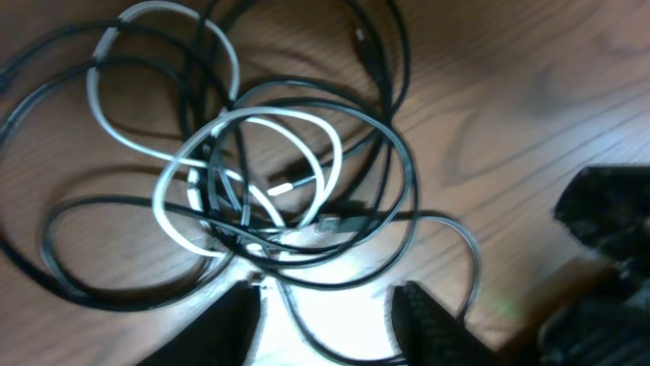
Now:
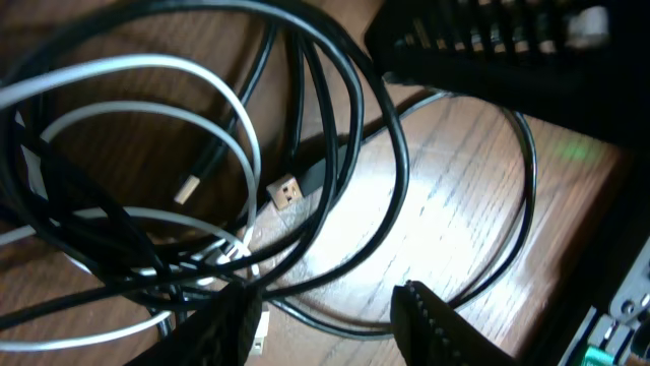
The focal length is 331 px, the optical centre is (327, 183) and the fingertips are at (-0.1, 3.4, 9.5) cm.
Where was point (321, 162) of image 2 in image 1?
[361, 217]
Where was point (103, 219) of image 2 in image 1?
[237, 181]
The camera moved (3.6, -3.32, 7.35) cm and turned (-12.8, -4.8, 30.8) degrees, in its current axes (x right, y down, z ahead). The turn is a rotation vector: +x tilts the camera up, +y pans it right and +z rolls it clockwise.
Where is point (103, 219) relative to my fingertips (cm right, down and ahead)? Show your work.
In image 1: (237, 181)
Lens distortion: small
With the camera's turn undone = (237, 181) rotated by (12.8, 4.8, -30.8) degrees = (256, 149)
Disparity in x = 256 - 103 = 153 px
Pixels from centre = 256 - 327 = -71 px
Depth = (focal length * move right - pixels from centre * move ahead) / disparity = (331 * 3.6 - (-71) * 7.35) / 153 = (1191.6 - (-521.85)) / 153 = 1713.45 / 153 = 11.2 cm
Right of the camera = (x - centre x) * depth / focal length = (103 - 327) * 11.2 / 331 = -7.6 cm
Down from the camera = (y - centre y) * depth / focal length = (219 - 183) * 11.2 / 331 = 1.2 cm
Offset = (right, down, depth) - fingertips = (-7.6, 1.2, 11.2) - (-0.1, 3.4, 9.5) = (-7.5, -2.2, 1.7) cm
If I closed now, would that point be between the fingertips? no
